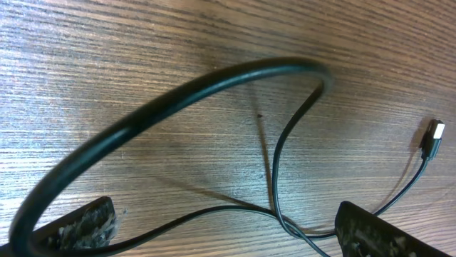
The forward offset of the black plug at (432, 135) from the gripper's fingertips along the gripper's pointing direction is 0.095m.
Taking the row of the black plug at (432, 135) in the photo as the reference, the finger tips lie below it.
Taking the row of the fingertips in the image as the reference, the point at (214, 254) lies below it.
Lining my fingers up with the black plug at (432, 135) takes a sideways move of 0.168m to the right.
